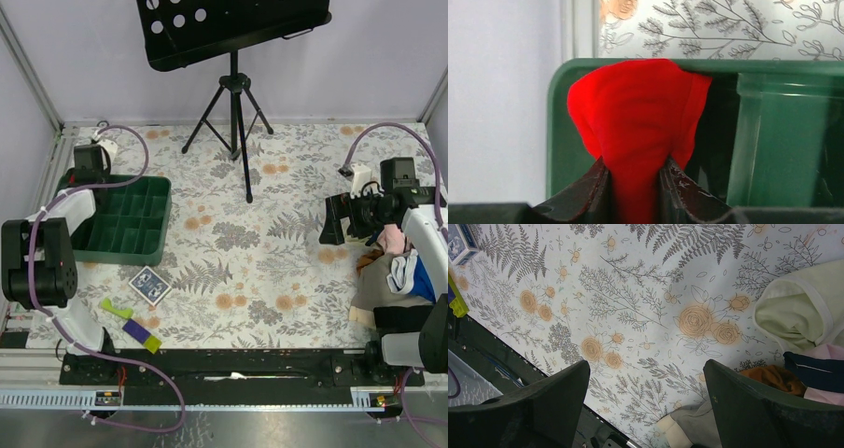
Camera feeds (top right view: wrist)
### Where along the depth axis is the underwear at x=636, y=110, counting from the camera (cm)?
11.6 cm

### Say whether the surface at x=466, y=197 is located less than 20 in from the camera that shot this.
yes

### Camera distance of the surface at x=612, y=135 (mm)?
113 mm

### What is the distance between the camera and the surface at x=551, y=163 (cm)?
17.3 cm

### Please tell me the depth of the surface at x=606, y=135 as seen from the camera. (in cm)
11.4 cm

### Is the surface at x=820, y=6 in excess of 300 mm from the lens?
no

